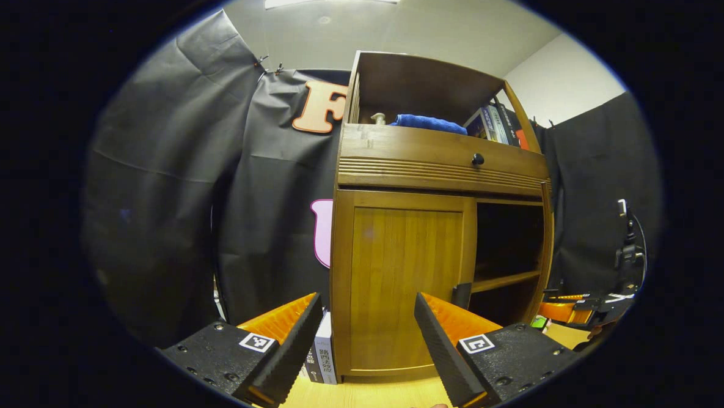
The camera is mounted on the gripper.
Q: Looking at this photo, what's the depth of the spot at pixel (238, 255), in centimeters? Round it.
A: It's 50 cm away.
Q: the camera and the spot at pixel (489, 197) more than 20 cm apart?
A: Yes.
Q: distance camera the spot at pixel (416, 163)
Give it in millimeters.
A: Estimated at 244 mm.
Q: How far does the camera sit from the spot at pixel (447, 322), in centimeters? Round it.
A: 9 cm.
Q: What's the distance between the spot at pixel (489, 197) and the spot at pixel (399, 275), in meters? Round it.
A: About 0.19 m, straight-line.
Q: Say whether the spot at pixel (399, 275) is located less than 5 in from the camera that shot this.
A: No.
